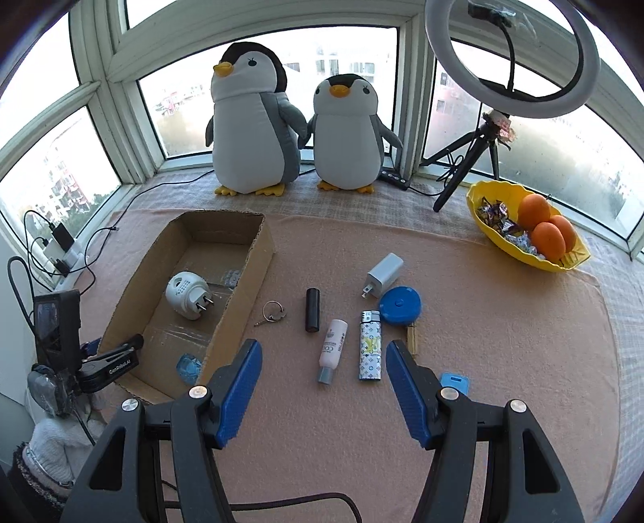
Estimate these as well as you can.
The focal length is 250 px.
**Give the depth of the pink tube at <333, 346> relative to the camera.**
10.0 inches.

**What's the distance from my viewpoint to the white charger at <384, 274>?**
11.2 inches.

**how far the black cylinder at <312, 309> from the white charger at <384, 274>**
3.7 inches.

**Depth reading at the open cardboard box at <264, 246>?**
12.1 inches.

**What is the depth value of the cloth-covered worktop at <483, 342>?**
10.1 inches.

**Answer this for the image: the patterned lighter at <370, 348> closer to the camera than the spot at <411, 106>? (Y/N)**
Y.

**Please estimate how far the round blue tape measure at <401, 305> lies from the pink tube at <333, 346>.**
3.6 inches.

